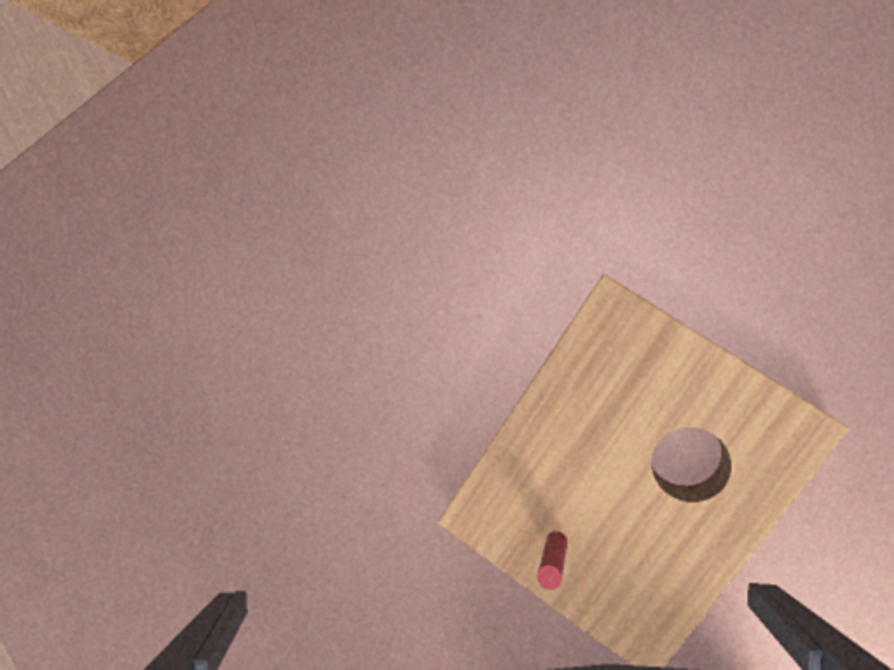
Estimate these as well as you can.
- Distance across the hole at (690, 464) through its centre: 0.9 in
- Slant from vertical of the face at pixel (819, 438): 90°
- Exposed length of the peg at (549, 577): 1.1 in
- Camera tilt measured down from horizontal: 76°
